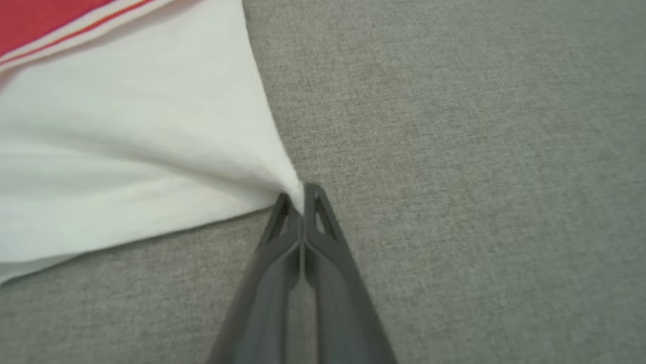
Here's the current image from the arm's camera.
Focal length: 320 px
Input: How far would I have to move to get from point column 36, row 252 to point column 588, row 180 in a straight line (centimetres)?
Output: 18.1 centimetres
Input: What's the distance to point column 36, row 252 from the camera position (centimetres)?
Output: 8.2 centimetres
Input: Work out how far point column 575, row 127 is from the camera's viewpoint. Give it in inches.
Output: 5.3 inches
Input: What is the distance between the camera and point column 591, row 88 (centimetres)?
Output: 14.8 centimetres
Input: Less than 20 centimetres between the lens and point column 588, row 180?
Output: Yes
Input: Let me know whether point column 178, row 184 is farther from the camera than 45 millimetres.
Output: Yes
